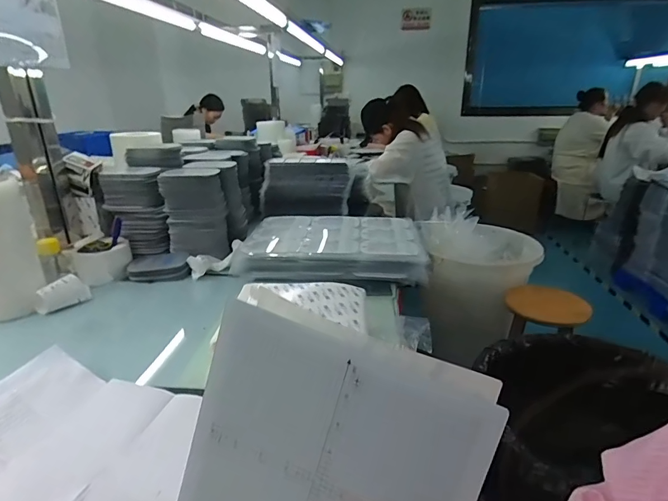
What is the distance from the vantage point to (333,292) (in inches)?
27.30

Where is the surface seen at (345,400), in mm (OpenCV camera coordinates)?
(7, 91, 247)

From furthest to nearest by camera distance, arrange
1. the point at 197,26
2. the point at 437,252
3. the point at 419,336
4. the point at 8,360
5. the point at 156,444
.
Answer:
the point at 197,26, the point at 437,252, the point at 8,360, the point at 419,336, the point at 156,444

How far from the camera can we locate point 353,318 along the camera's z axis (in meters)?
0.619

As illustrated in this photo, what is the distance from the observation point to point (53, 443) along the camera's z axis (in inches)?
18.60

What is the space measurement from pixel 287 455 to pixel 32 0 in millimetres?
1076

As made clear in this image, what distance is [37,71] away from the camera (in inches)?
34.39

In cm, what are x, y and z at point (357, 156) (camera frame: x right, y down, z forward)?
(16.5, -66.6, 286.0)

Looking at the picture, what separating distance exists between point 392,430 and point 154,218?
908mm

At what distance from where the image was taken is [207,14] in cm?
231.3

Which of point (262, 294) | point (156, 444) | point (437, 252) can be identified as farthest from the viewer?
point (437, 252)

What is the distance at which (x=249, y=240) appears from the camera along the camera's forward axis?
0.975 meters

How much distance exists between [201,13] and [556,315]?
2394mm

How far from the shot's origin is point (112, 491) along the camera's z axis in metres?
0.413

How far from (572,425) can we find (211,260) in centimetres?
102.6

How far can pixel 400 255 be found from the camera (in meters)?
0.883

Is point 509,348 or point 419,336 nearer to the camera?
point 419,336

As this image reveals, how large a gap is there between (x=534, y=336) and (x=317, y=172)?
0.819 meters

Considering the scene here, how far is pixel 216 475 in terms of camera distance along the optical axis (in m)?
0.281

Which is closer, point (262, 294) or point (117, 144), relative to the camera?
point (262, 294)

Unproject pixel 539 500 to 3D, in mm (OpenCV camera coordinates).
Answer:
(325, 394, 641)

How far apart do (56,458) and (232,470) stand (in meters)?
0.310

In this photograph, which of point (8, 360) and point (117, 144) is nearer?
point (8, 360)
